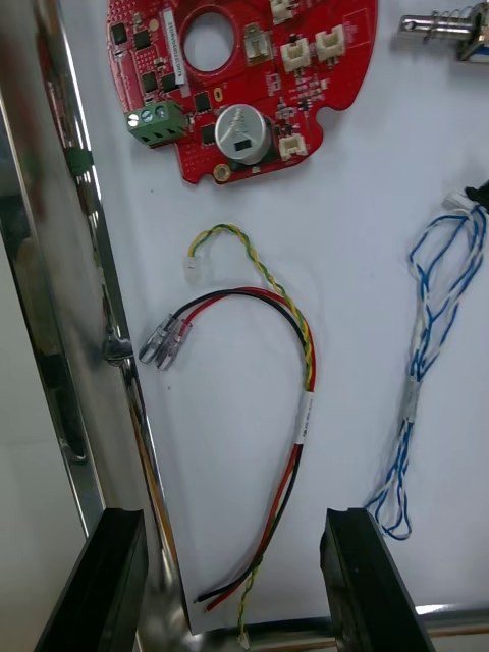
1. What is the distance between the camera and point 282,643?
Its depth is about 192 mm.
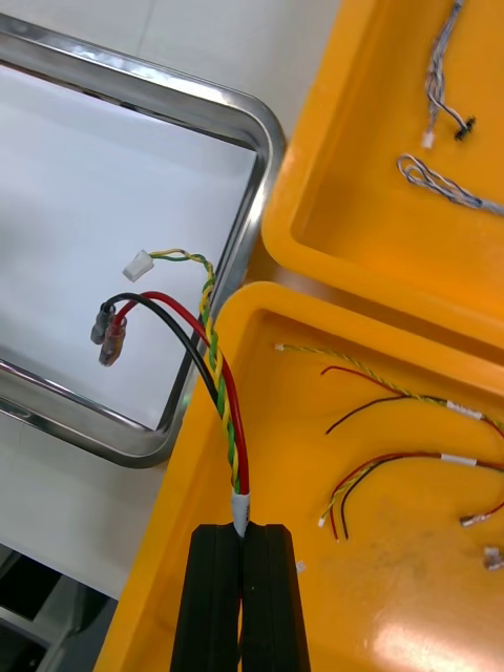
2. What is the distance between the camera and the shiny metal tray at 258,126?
Its depth is about 252 mm.
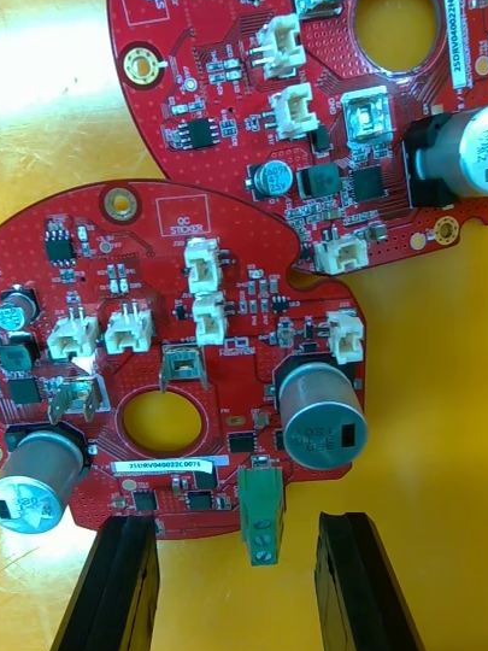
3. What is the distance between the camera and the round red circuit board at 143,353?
Its depth is about 102 mm.
